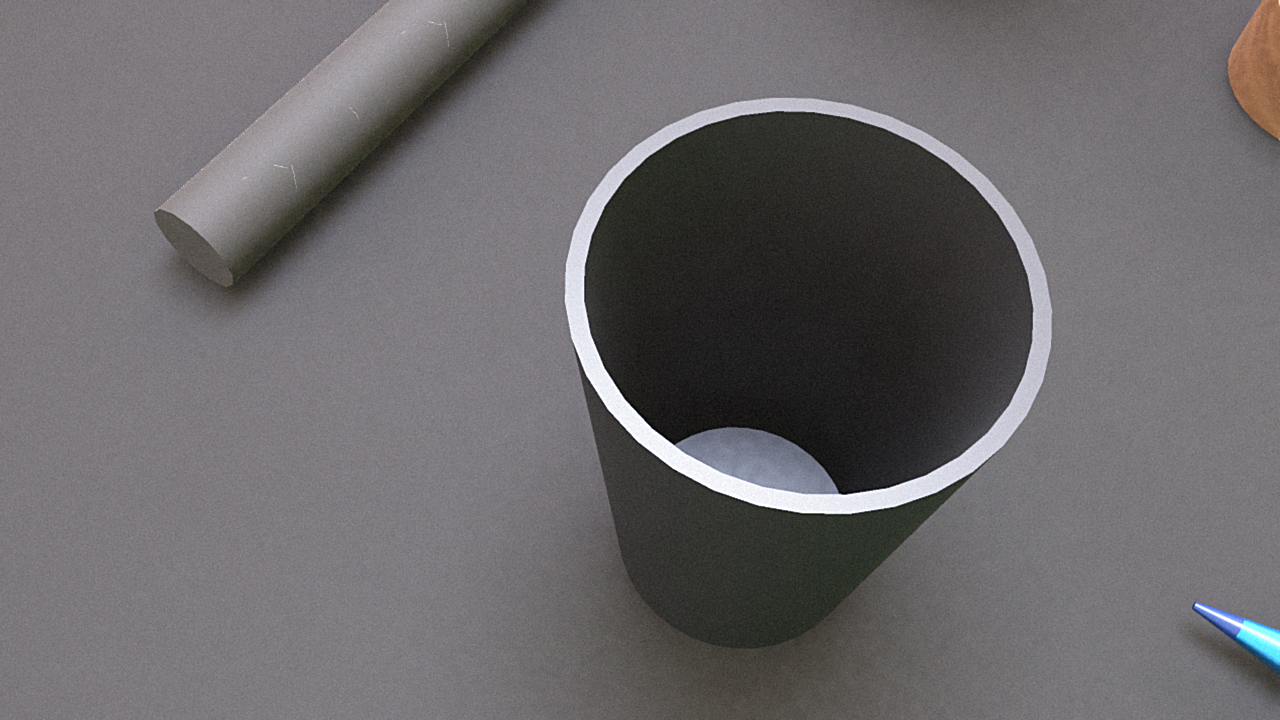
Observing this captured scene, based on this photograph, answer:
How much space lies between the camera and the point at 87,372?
322mm

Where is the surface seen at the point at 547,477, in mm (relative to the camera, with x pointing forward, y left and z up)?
(314, 22, -27)

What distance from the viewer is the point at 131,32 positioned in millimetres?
374

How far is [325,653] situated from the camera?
29.1cm

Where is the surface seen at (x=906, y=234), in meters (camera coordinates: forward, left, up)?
(0.249, -0.049, 0.023)

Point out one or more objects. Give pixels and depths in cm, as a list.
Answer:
- cup (794, 353): 29.1 cm

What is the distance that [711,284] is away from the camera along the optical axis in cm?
27.1

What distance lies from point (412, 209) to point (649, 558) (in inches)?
5.22

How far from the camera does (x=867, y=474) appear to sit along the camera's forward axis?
0.294 metres

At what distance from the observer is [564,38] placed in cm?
38.0

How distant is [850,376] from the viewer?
286mm

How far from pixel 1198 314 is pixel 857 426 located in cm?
11.1

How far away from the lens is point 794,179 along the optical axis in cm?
24.9

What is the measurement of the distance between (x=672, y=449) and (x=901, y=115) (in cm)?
19.9

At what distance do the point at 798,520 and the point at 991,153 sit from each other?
19.6 centimetres

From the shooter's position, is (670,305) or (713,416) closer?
(670,305)

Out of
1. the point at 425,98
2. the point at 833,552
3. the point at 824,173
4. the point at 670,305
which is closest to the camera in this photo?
the point at 833,552

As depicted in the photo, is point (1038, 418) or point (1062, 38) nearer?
point (1038, 418)
